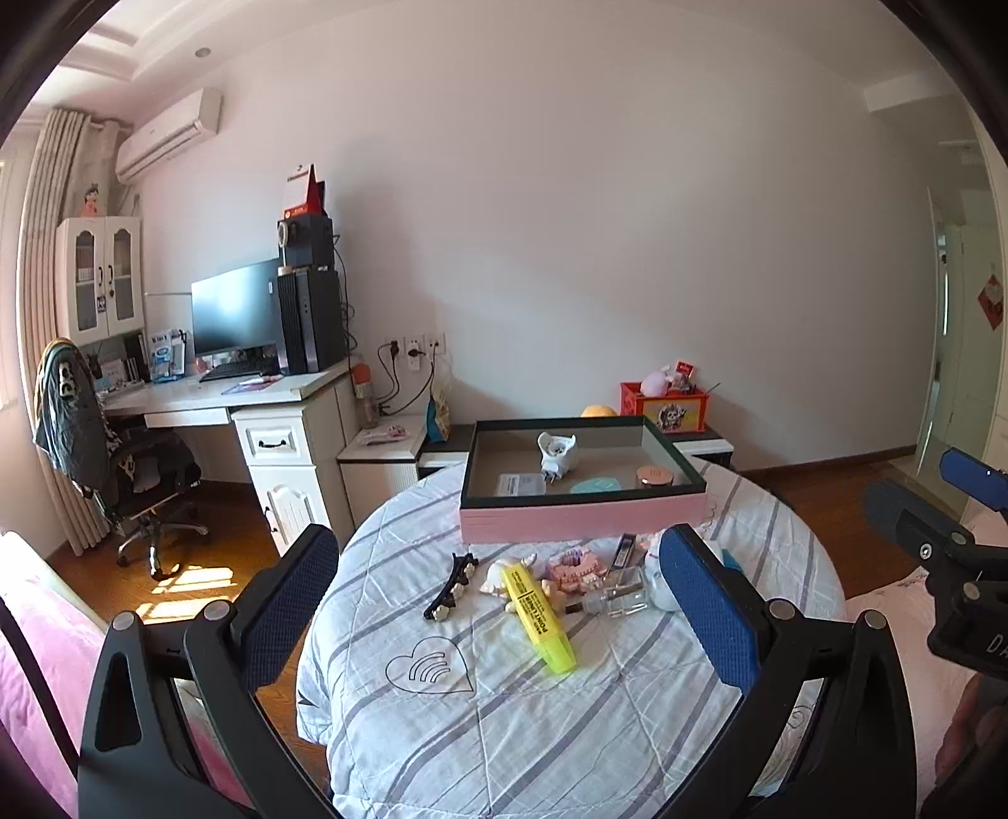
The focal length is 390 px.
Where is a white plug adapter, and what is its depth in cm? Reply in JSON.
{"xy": [558, 451], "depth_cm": 54.4}
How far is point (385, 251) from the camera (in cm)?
142.4
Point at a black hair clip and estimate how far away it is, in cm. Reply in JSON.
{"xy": [451, 586], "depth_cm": 32.9}
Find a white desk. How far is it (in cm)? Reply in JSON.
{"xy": [252, 404], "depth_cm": 106.7}
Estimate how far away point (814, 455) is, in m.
1.673
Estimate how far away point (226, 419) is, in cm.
107.6
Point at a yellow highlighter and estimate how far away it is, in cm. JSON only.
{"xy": [539, 615], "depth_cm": 27.1}
